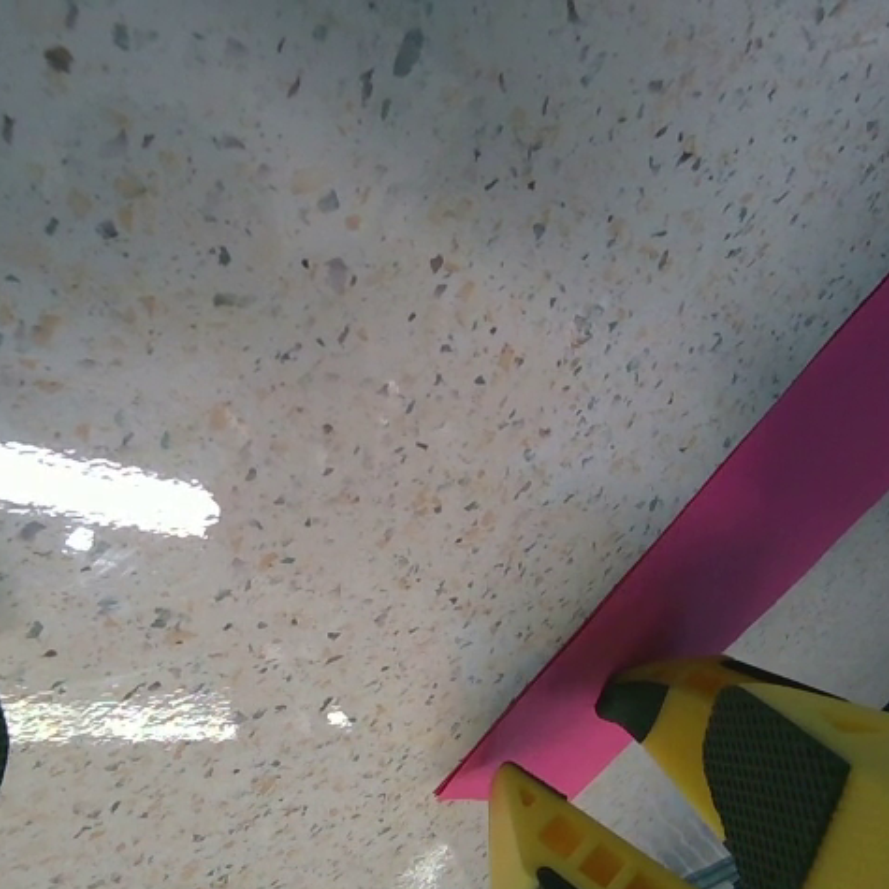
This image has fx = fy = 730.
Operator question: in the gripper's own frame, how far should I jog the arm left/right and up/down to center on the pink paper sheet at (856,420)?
0.158 m to the right, then 0.023 m down
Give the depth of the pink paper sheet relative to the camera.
0.228 m
